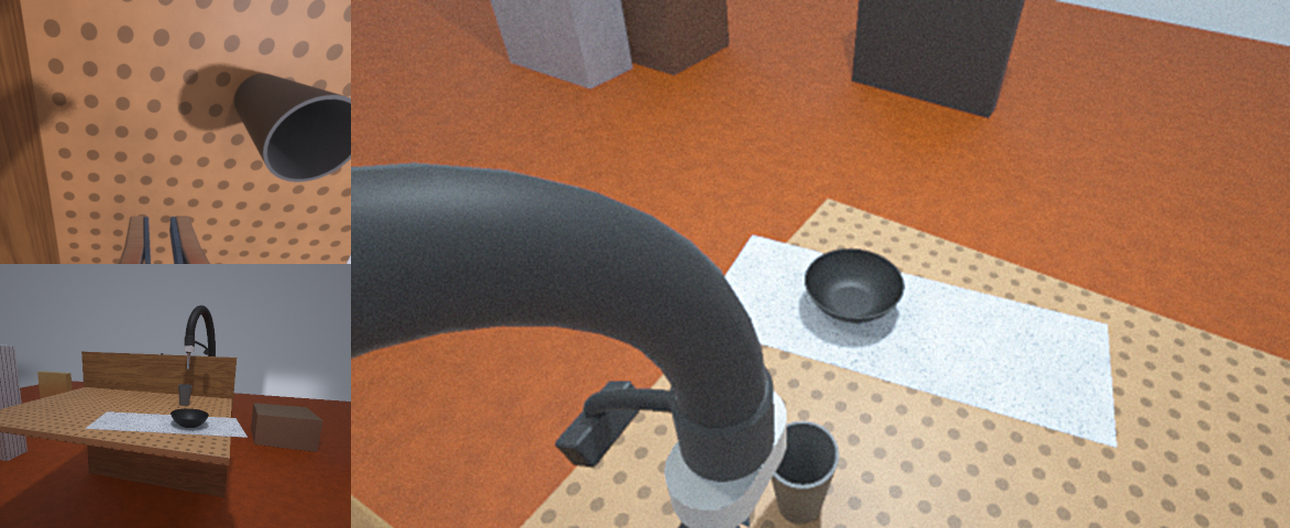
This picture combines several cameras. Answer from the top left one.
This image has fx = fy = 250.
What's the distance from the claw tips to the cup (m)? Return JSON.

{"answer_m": 0.197}

